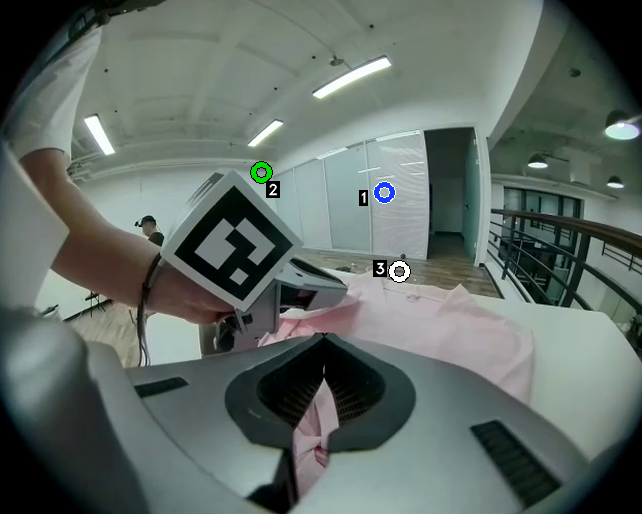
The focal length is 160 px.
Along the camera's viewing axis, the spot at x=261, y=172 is 4.66 metres out.
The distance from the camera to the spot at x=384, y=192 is 2.88 metres.
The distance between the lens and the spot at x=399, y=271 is 2.40 metres.
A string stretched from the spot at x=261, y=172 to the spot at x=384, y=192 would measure 3.98 metres.
